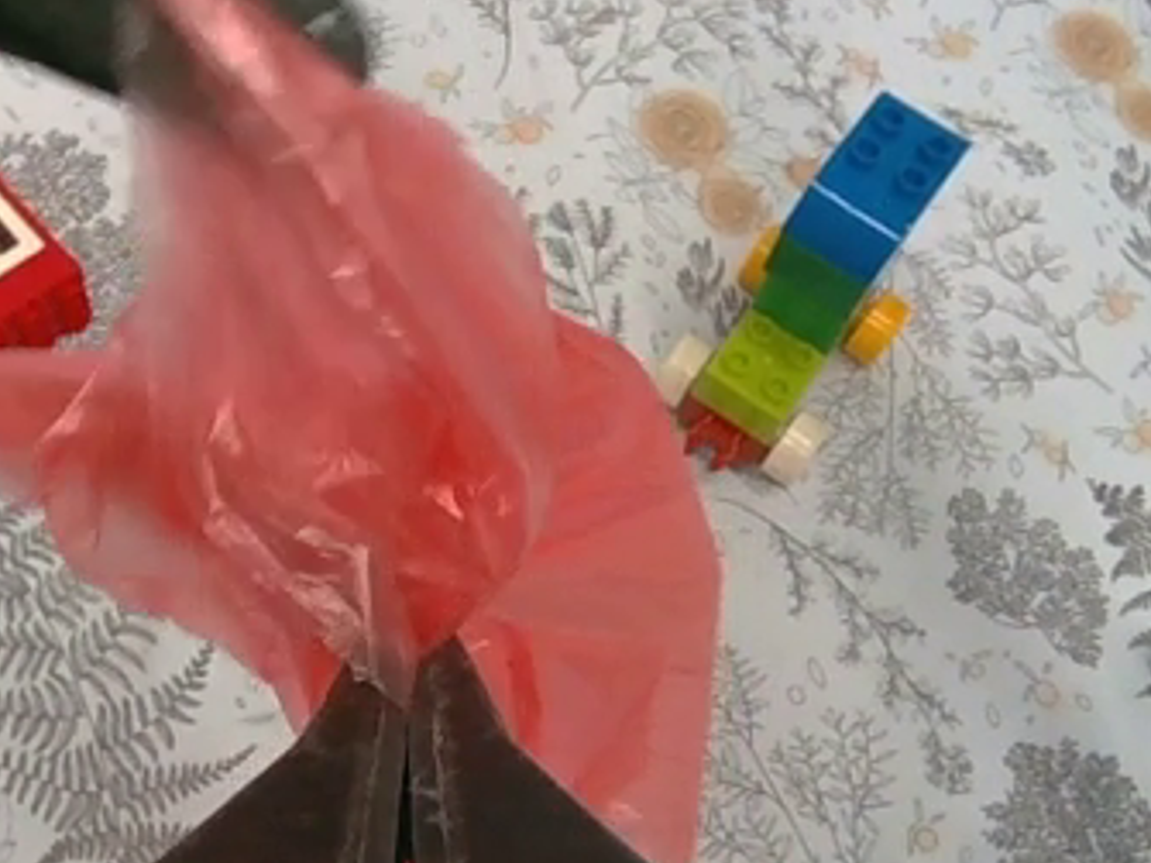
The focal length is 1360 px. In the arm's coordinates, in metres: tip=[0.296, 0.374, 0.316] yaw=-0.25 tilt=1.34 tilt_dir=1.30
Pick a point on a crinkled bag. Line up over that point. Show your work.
Crinkled bag: at (341, 448)
Spot straight below the gripper: (411, 663)
Offset right in the picture ≈ -0.009 m
Offset up in the picture ≈ 0.010 m
Picture right, in the arm's axes = (cos(yaw), sin(yaw)) = (cos(-0.25), sin(-0.25)) = (0.969, -0.247)
Picture up, in the arm's axes = (-sin(yaw), cos(yaw)) = (0.247, 0.969)
Move = offset right × picture right + offset up × picture up = -0.009 × (0.969, -0.247) + 0.010 × (0.247, 0.969) = (-0.006, 0.012) m
New position = tip + move = (0.296, 0.374) + (-0.006, 0.012) = (0.290, 0.386) m
Length of the move = √((-0.006)² + 0.012²) = 0.013 m
Lined up before the move (within 0.02 m)? 0.013 < 0.02, so yes
